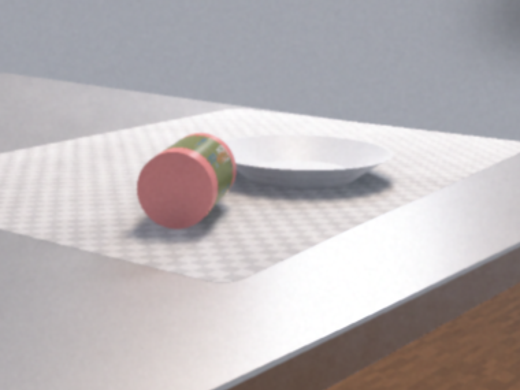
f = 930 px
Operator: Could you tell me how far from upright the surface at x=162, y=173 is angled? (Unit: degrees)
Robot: Approx. 0 deg
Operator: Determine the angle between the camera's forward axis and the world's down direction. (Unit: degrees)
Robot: Approx. 76 deg
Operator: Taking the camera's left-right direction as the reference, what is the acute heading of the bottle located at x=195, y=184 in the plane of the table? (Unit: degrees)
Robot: Approx. 80 deg
